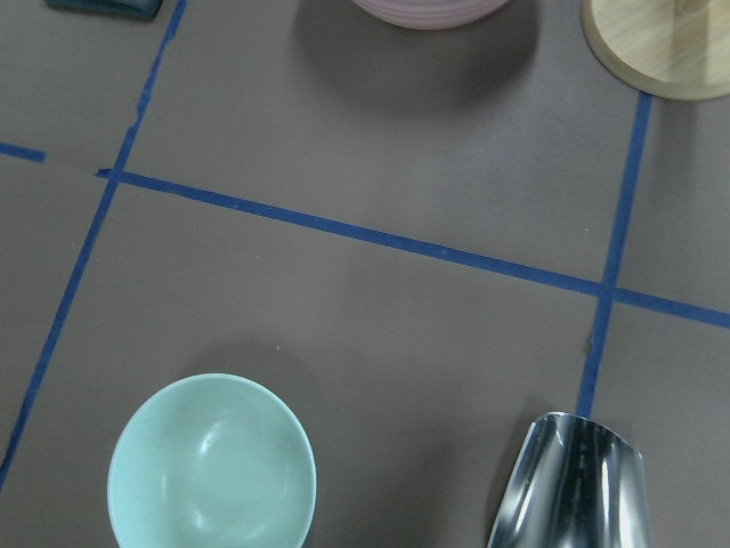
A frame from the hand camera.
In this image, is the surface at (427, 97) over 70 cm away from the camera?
Nope.
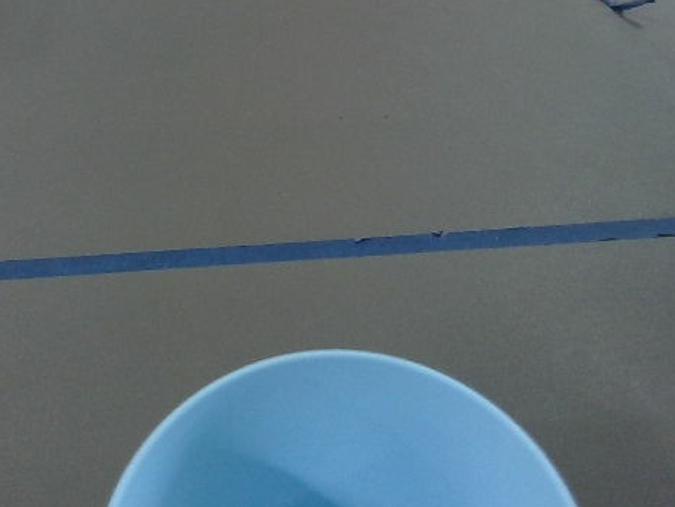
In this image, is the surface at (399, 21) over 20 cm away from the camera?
Yep.
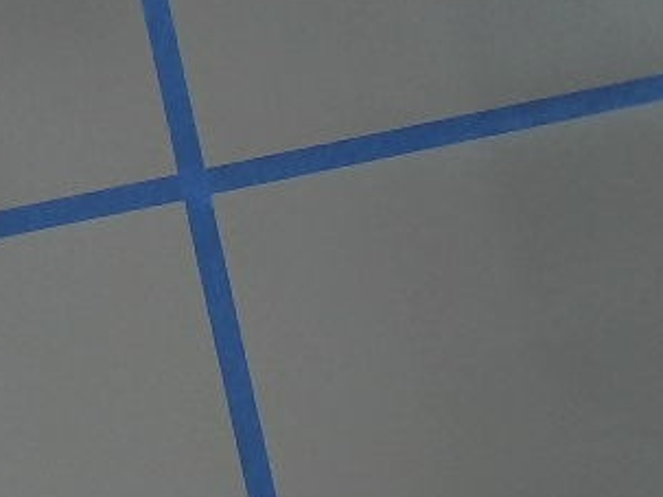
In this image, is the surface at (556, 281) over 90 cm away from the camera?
Nope.
